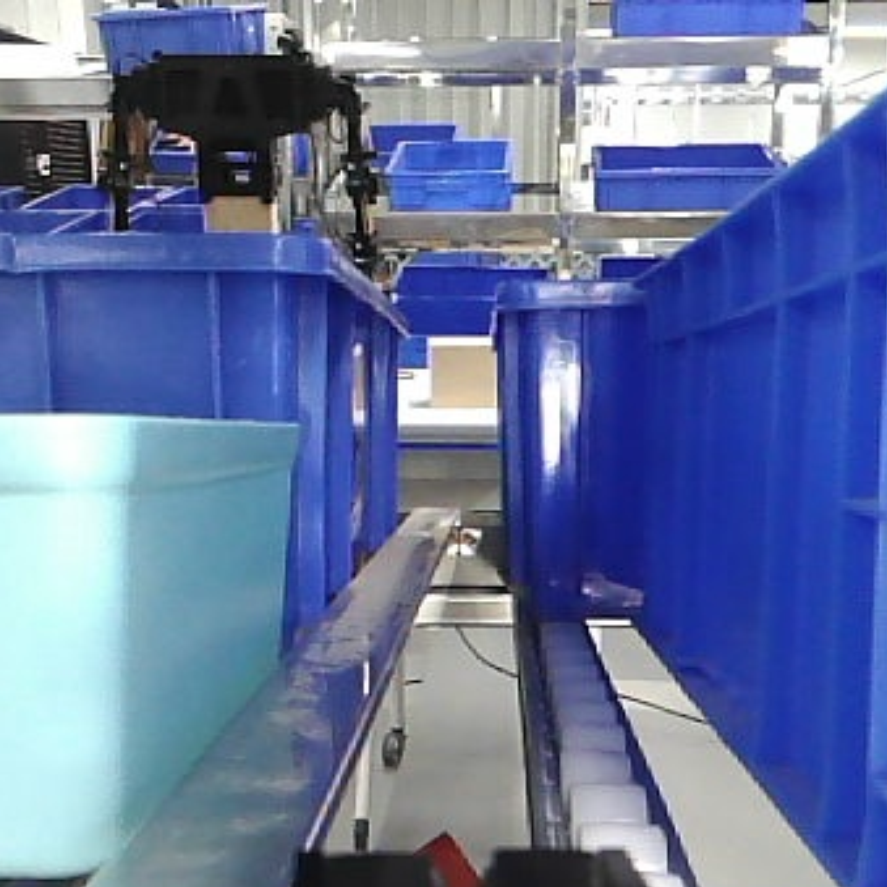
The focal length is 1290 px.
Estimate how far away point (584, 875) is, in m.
0.105
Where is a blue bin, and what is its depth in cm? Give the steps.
Location: (569, 338)
Opposite edges: (569, 284), (581, 616)
Size in pixels = sqrt((581 - 569)^2 + (616 - 284)^2) = 332 px
True size ≈ 17.7 cm
Depth = focal length * true size / size in pixels = 1290 * 17.7 / 332 = 68.8 cm
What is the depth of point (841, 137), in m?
0.280
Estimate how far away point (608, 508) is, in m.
0.698
